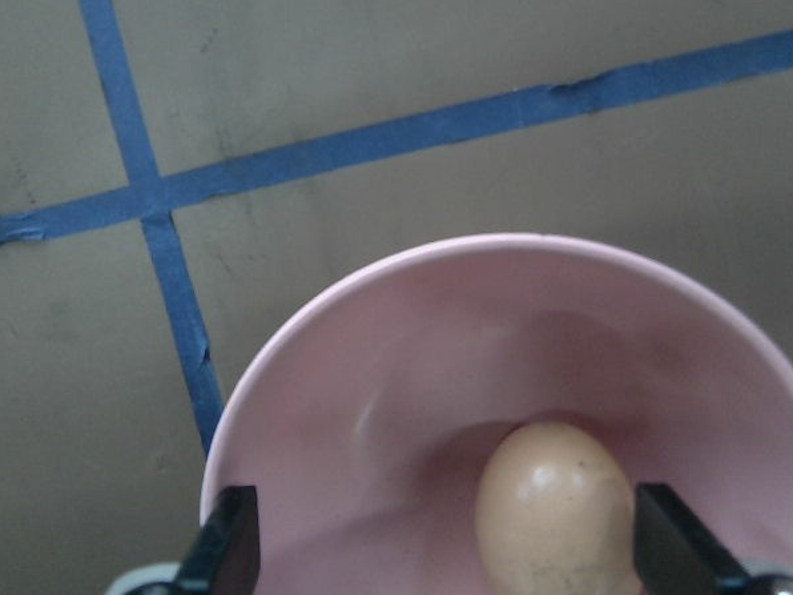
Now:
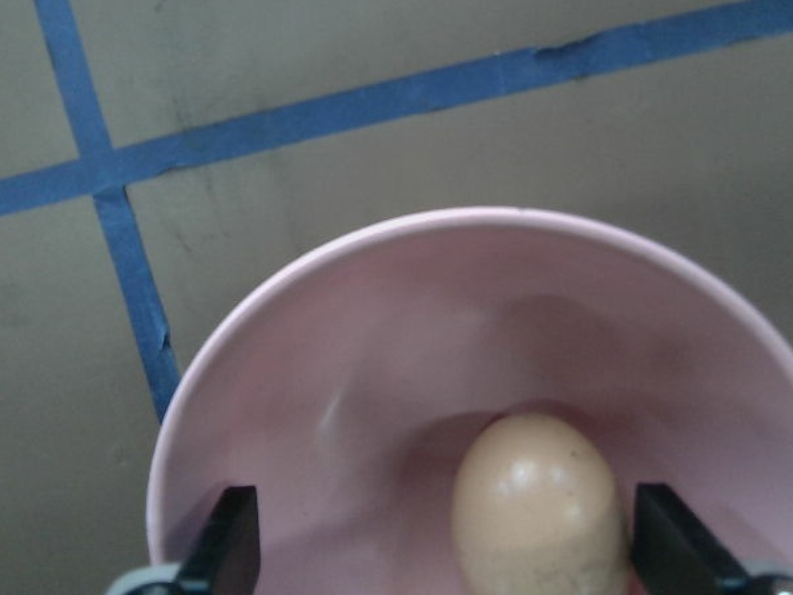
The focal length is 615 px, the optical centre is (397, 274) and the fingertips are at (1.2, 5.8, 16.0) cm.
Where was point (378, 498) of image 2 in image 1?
[406, 502]
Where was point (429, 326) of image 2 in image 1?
[453, 341]
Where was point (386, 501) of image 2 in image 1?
[414, 504]
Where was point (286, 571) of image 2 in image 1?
[317, 571]
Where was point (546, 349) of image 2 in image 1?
[562, 362]
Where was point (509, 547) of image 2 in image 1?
[529, 547]
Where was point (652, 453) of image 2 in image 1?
[665, 459]
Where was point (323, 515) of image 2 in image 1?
[354, 518]
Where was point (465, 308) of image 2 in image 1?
[486, 324]
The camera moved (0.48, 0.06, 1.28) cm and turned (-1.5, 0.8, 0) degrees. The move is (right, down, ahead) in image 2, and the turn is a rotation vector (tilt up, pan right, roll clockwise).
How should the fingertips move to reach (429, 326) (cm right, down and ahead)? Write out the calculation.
Same point in image 1: (453, 341)
Lens distortion: small
Corrected for the turn = (453, 341) rotated by (1.5, -0.8, 0) degrees = (444, 325)
Disparity in x = 444 - 429 = 15 px
Pixels from centre = 444 - 397 = 47 px
Depth = (focal length × move right - pixels from centre × move ahead) / disparity = (615 × 0.48 - 47 × 1.28) / 15 = (295.2 - 60.16) / 15 = 235.04 / 15 = 15.7 cm
Right of the camera = (x - centre x) × depth / focal length = (429 - 397) × 15.7 / 615 = 0.8 cm
Down from the camera = (y - centre y) × depth / focal length = (326 - 274) × 15.7 / 615 = 1.3 cm
From the fingertips = (right, down, depth) - fingertips = (0.8, 1.3, 15.7) - (1.2, 5.8, 16.0) = (-0.4, -4.5, -0.3) cm
Would the fingertips close on that exact spot? no
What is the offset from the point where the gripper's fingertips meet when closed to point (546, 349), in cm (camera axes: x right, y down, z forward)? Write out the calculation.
Same point in image 1: (562, 362)
Lens distortion: small
Corrected for the turn = (562, 362) rotated by (1.5, -0.8, 0) degrees = (552, 345)
Disparity in x = 552 - 546 = 6 px, too small to triangulate
Depth by eye ≈ 15.9 cm
Right of the camera = (x - centre x) × depth / focal length = (546 - 397) × 15.9 / 615 = 3.9 cm
Down from the camera = (y - centre y) × depth / focal length = (349 - 274) × 15.9 / 615 = 1.9 cm
From the fingertips = (right, down, depth) - fingertips = (3.9, 1.9, 15.9) - (1.2, 5.8, 16.0) = (2.7, -3.9, -0.1) cm
Would the fingertips close on that exact spot? no
